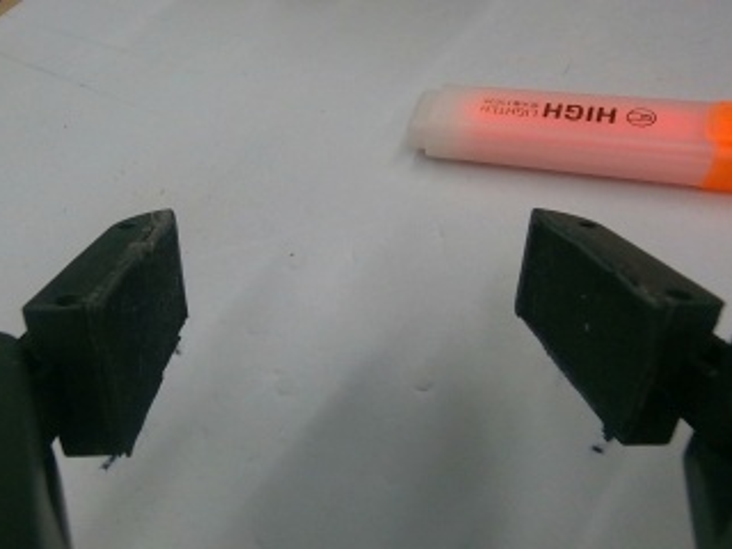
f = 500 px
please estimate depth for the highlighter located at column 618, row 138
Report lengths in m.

0.139

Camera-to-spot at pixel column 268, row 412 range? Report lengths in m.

0.127

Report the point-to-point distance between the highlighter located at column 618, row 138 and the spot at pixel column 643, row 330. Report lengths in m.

0.082

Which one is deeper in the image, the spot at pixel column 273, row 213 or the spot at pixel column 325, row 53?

spot at pixel column 325, row 53

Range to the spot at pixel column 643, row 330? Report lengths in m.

0.077

